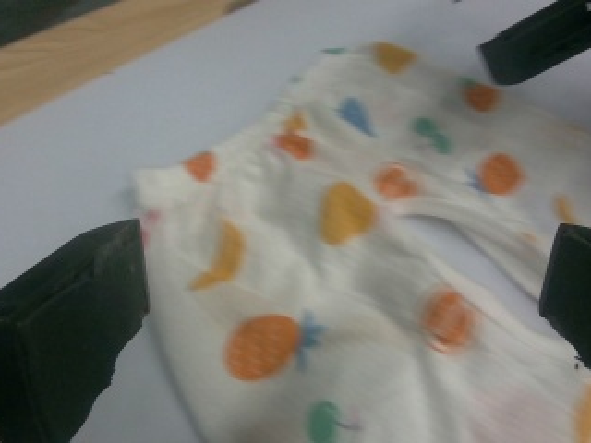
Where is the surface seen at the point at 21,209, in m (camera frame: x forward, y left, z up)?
(0.202, 0.137, 0.006)

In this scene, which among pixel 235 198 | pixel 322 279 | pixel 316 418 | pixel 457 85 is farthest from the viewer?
pixel 457 85

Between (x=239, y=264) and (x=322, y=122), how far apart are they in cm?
11.5

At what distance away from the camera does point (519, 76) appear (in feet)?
0.609

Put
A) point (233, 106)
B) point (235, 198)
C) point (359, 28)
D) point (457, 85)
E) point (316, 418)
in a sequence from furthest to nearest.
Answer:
point (359, 28) > point (457, 85) > point (233, 106) > point (235, 198) > point (316, 418)

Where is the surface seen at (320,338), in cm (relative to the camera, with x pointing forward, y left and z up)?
(17.7, -1.1, -5.2)

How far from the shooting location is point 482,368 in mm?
179

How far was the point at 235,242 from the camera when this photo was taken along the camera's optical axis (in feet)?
0.650

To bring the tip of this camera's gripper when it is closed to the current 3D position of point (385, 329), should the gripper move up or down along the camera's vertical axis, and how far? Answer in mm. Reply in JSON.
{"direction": "down", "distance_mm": 42}

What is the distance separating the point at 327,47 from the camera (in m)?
0.303

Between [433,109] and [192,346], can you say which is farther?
[433,109]

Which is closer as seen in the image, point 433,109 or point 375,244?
point 375,244

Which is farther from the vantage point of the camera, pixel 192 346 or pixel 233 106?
pixel 233 106

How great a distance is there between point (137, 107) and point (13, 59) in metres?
0.120

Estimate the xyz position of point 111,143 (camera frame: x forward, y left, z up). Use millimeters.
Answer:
(231, 105, 45)

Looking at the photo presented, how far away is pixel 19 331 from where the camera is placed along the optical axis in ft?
0.177

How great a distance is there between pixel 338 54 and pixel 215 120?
0.116m

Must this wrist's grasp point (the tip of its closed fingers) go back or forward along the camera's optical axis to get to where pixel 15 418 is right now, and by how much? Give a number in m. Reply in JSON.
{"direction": "back", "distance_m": 0.055}

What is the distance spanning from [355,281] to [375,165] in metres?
0.081

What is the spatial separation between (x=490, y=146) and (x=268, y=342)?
0.637 ft

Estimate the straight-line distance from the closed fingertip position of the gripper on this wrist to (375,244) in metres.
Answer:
0.098

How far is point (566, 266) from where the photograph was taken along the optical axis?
0.258 feet

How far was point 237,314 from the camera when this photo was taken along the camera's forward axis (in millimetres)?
178

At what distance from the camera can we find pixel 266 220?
0.673 feet

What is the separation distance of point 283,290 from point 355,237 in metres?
0.049

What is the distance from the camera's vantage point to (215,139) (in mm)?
240

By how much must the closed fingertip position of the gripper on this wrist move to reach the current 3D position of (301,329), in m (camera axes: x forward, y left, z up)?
(0.065, 0.010, -0.041)
